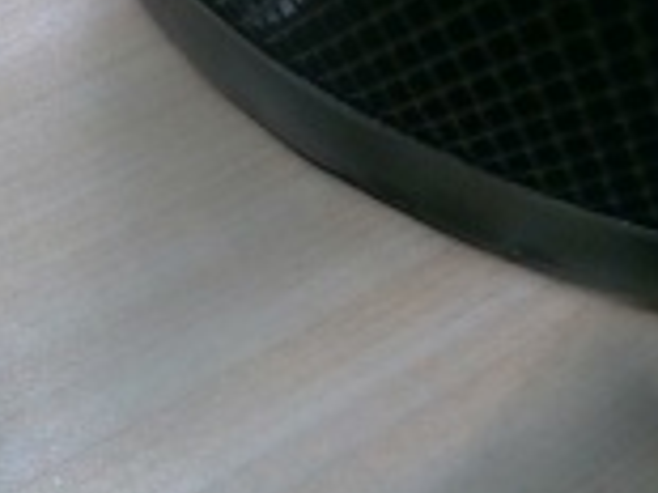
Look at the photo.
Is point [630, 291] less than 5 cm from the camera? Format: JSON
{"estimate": false}
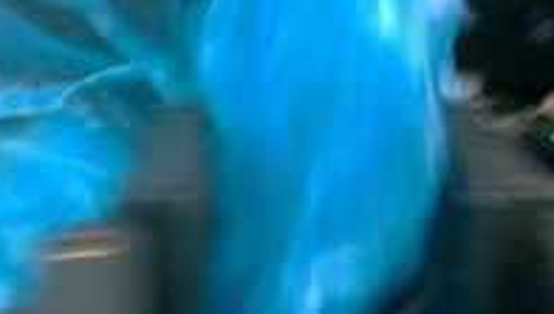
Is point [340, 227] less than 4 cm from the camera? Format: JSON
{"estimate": false}
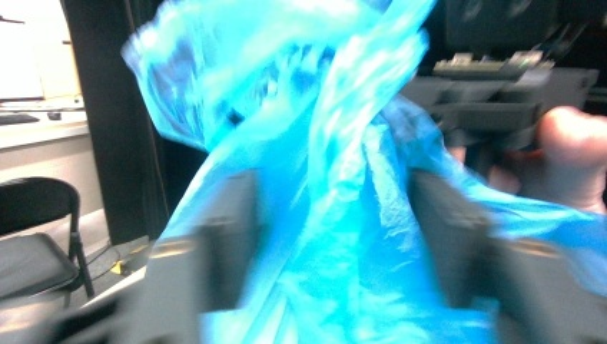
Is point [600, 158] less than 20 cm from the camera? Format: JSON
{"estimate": true}
